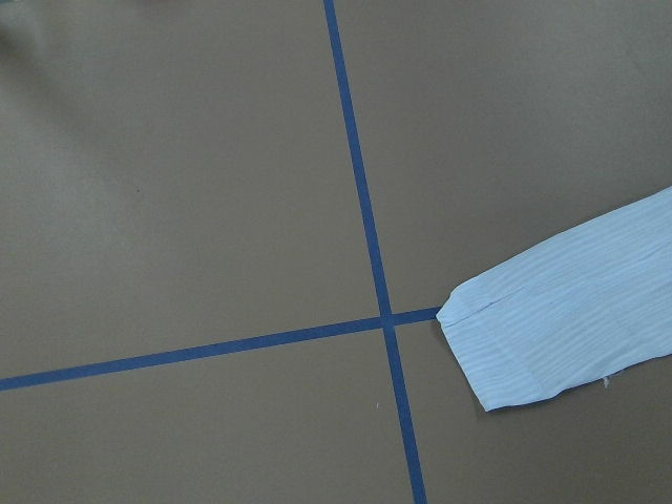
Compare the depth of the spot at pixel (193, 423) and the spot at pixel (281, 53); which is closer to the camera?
the spot at pixel (193, 423)
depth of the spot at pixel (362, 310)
423 mm
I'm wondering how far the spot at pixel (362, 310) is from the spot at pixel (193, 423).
171 mm
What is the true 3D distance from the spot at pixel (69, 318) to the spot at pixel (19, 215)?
117 mm
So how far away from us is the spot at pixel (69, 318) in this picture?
437 mm
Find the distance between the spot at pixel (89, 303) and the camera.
439 mm
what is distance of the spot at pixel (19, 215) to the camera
464 mm
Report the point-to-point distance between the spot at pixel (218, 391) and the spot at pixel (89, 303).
144 mm
